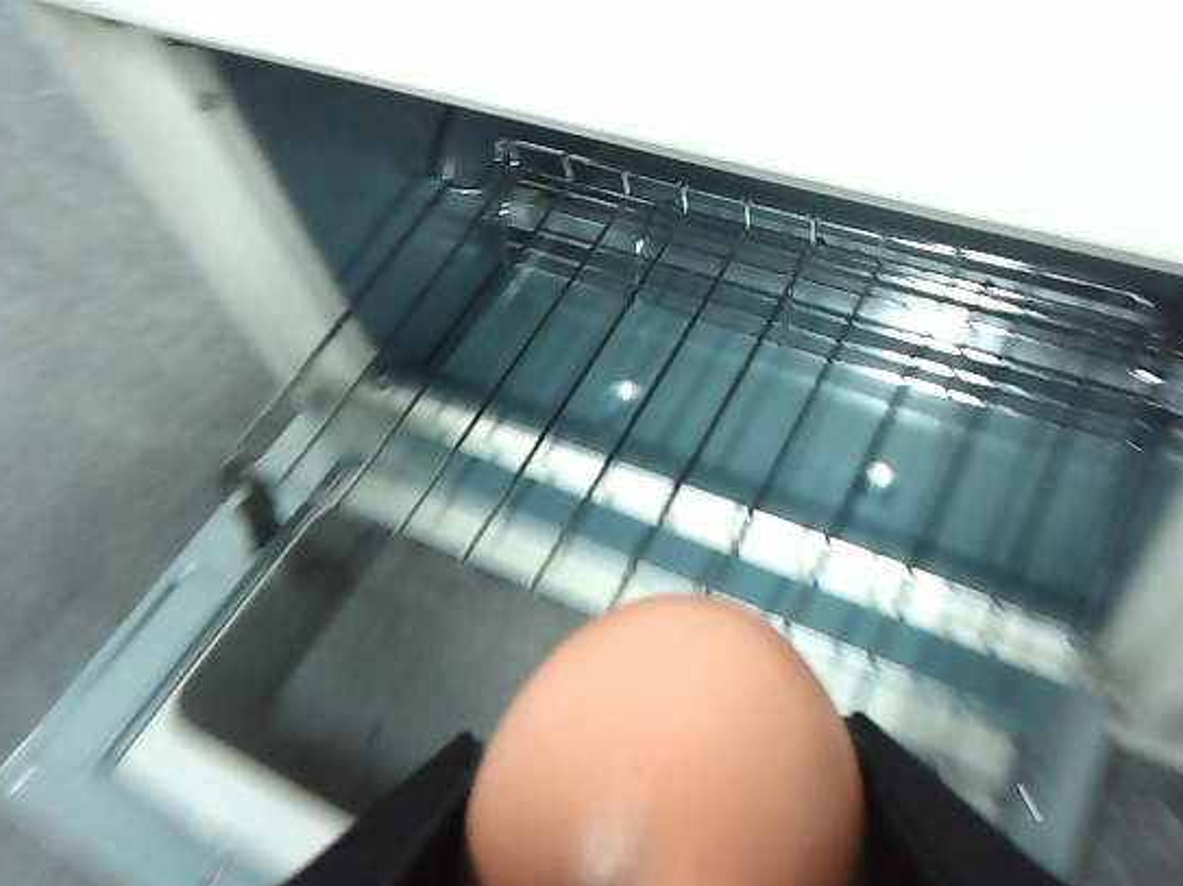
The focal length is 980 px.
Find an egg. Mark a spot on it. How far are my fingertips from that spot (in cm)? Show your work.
Where the fingertips would meet: at (663, 755), depth ≈ 12.3 cm
Egg: at (665, 826), depth ≈ 9.0 cm
Ahead = object depth - fingertip depth = 9.0 - 12.3 = -3.3 cm
Right of the fingertips ≈ 0.0 cm
Down from the fingertips ≈ -0.2 cm
Total distance = sqrt(ahead^2 + right^2 + down^2) = sqrt((-3.3)^2 + 0.0^2 + (-0.2)^2) = 3.3 cm
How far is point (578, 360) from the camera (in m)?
0.39
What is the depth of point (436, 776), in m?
0.10
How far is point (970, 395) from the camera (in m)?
0.35
